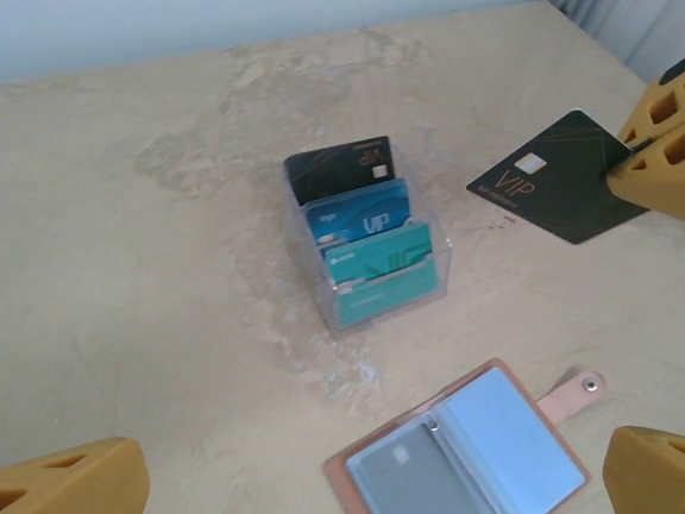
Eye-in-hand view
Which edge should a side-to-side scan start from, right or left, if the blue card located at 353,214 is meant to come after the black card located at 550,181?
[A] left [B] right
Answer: B
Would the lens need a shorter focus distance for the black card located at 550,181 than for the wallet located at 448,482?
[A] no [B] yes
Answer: B
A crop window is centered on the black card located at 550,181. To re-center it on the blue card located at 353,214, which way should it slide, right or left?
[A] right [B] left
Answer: B
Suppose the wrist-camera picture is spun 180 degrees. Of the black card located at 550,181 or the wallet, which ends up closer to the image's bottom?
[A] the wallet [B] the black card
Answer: B
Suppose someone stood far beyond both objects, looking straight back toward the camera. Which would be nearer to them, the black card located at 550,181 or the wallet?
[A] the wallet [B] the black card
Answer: A
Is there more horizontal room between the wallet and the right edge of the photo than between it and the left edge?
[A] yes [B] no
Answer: B
